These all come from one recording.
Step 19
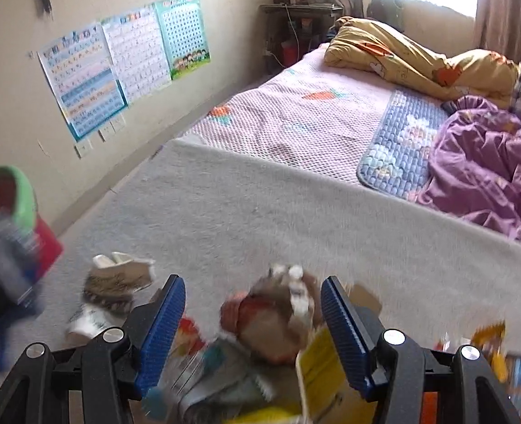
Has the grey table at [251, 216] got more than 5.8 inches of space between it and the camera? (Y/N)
Y.

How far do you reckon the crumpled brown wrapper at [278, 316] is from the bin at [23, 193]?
11.0 inches.

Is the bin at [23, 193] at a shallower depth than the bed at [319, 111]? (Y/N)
Y.

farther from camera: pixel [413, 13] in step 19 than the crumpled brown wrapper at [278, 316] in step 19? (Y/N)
Y.

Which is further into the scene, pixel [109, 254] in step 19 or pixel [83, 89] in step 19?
Pixel [83, 89] in step 19.

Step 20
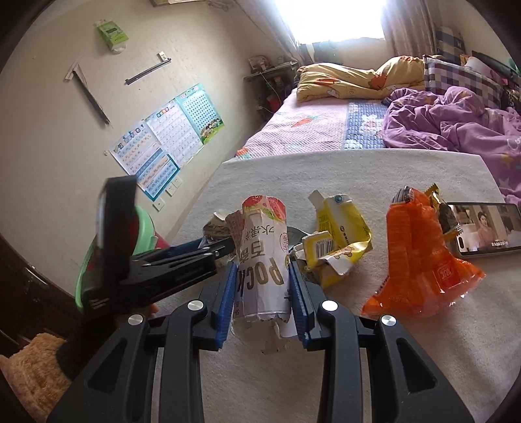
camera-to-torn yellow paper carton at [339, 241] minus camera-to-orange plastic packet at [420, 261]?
2.9 inches.

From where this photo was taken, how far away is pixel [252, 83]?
88.1 inches.

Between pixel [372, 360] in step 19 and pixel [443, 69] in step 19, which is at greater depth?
Pixel [443, 69] in step 19.

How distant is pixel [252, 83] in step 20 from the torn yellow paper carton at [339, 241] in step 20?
109.0 inches.

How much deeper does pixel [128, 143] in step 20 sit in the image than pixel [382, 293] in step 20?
40.6 inches.

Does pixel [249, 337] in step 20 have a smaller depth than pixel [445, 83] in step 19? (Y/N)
Y.

